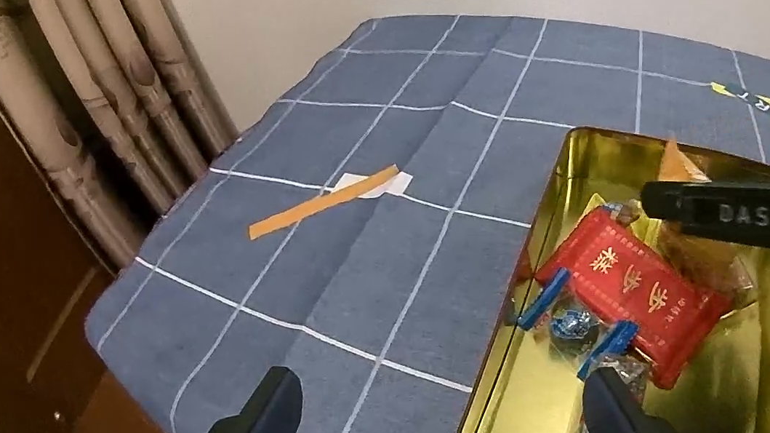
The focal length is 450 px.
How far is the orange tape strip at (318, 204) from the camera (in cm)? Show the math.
True size: about 13.8 cm
Opposite edges: (248, 234), (398, 171)
Size in the image = sqrt((398 - 248)^2 + (234 - 171)^2) = 163 px
Distance = focal length * true size / size in the image = 450 * 13.8 / 163 = 38.1 cm
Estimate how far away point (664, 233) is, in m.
0.247
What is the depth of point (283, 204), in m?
0.369
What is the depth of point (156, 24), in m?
0.704
